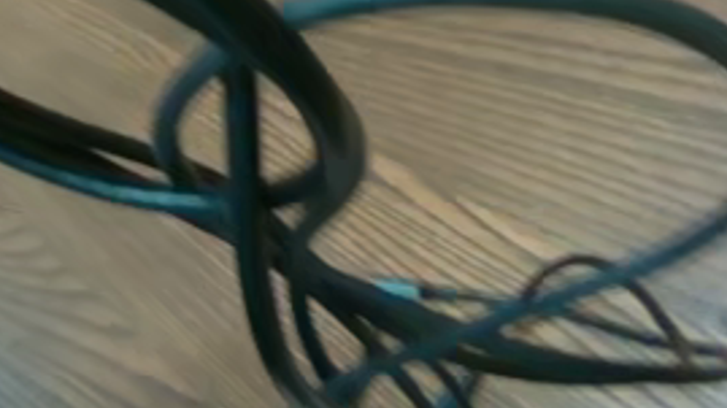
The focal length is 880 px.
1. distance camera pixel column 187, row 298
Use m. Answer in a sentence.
In this image, the depth of pixel column 187, row 298 is roughly 0.497 m.
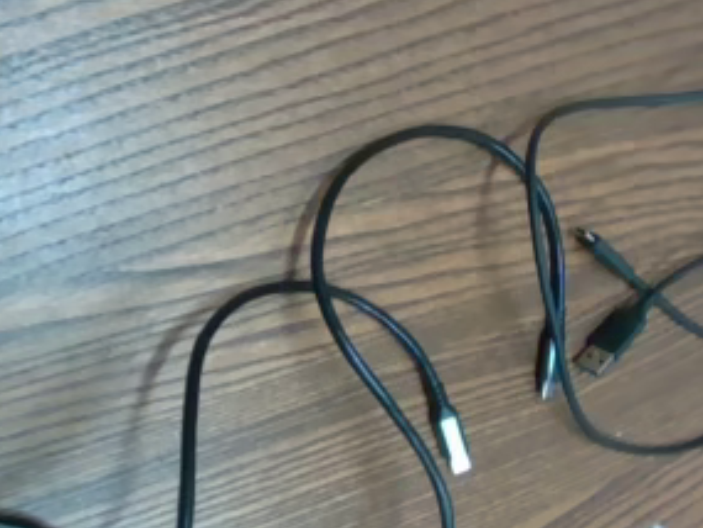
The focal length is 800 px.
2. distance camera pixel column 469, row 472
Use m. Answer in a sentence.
In this image, the depth of pixel column 469, row 472 is roughly 0.370 m.
